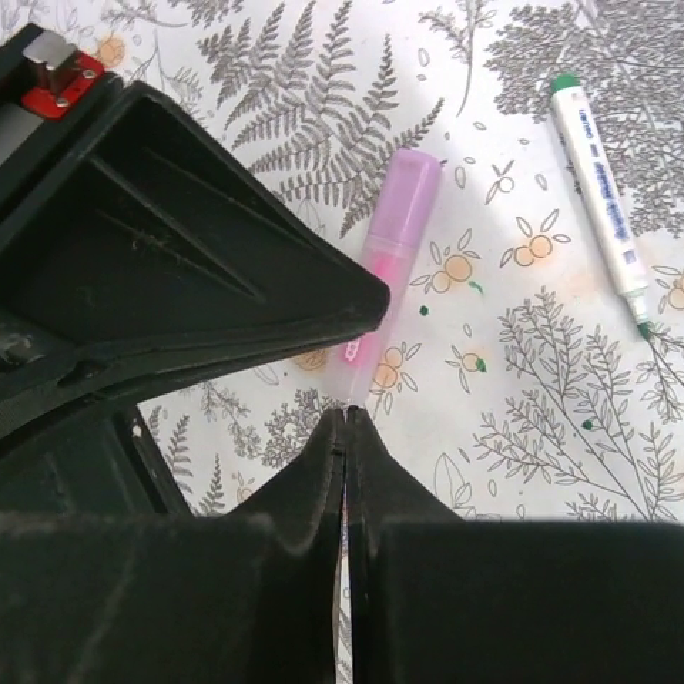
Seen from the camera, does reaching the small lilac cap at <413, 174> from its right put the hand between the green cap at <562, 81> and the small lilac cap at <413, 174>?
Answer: Yes
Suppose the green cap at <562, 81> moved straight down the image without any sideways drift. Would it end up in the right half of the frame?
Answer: Yes
